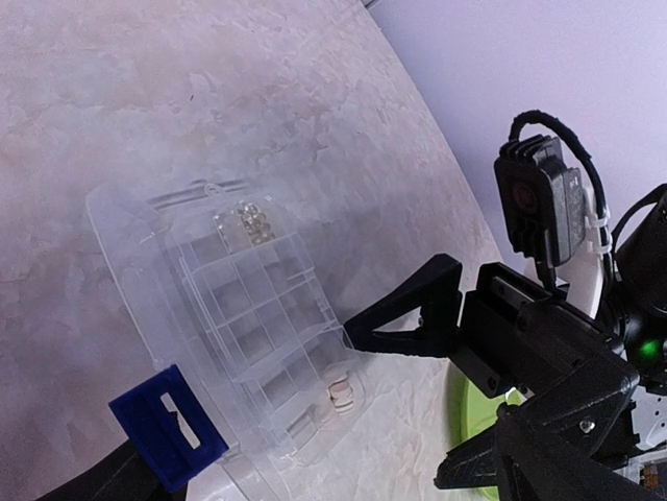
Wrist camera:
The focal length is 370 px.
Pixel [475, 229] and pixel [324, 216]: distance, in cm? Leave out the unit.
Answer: 29.5
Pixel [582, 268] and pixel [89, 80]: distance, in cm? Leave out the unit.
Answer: 26.2
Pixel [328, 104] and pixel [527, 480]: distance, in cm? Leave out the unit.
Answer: 30.0
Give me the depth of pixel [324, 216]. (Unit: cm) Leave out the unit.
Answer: 24.5
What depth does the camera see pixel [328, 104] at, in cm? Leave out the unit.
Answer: 30.3
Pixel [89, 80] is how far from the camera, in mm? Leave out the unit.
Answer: 145
